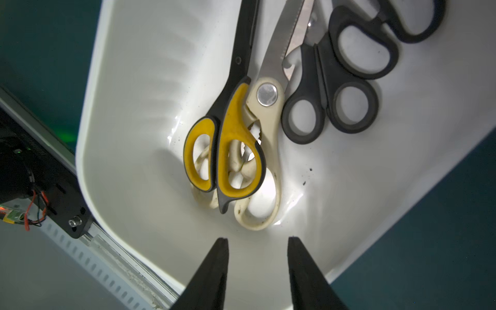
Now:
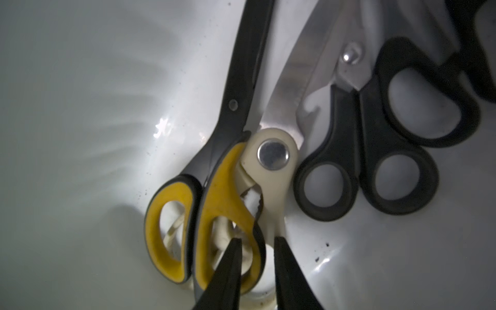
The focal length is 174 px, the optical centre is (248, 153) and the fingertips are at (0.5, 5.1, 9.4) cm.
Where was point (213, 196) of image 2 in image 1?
[228, 122]
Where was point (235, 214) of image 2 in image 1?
[242, 134]
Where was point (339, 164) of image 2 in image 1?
[310, 98]
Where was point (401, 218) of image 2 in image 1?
[357, 135]
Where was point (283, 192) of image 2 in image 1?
[274, 123]
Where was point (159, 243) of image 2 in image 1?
[192, 166]
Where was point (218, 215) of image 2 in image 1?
[231, 139]
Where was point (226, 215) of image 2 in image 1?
[237, 135]
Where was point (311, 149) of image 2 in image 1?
[292, 91]
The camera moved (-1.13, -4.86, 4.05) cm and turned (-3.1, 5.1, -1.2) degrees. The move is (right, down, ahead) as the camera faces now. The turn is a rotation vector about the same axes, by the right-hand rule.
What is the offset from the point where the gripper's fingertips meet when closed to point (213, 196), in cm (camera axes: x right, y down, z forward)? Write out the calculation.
Same point in image 1: (228, 122)
Lens distortion: small
With the camera's turn undone = (228, 122) rotated by (3.1, -5.1, 1.2) degrees = (213, 111)
Disparity in y = 111 − 196 = -85 px
Pixels from centre = 111 − 153 = -42 px
Depth = (focal length × move down − pixels from centre × move ahead) ÷ disparity = (174 × (-4.86) − (-42) × 4.05) ÷ (-85) = (-845.64 − (-170.1)) ÷ (-85) = -675.54 ÷ (-85) = 7.9 cm
Right of the camera ≈ -1.6 cm
Down from the camera ≈ 1.8 cm
From the fingertips = (right, down, depth) − fingertips = (-1.6, 1.8, 7.9) − (0.5, 5.1, 9.4) = (-2.1, -3.3, -1.5) cm
Between the fingers? no
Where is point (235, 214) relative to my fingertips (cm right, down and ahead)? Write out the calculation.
Same point in image 1: (242, 134)
Lens distortion: small
With the camera's turn undone = (242, 134) rotated by (3.1, -5.1, 1.2) degrees = (227, 124)
Disparity in y = 124 − 214 = -90 px
Pixels from centre = 124 − 153 = -29 px
Depth = (focal length × move down − pixels from centre × move ahead) ÷ disparity = (174 × (-4.86) − (-29) × 4.05) ÷ (-90) = (-845.64 − (-117.45)) ÷ (-90) = -728.19 ÷ (-90) = 8.1 cm
Right of the camera = (x − centre x) × depth ÷ focal length = (235 − 248) × 8.1 ÷ 174 = -0.6 cm
Down from the camera = (y − centre y) × depth ÷ focal length = (214 − 153) × 8.1 ÷ 174 = 2.8 cm
From the fingertips = (right, down, depth) − fingertips = (-0.6, 2.8, 8.1) − (0.5, 5.1, 9.4) = (-1.1, -2.3, -1.3) cm
Between the fingers? no
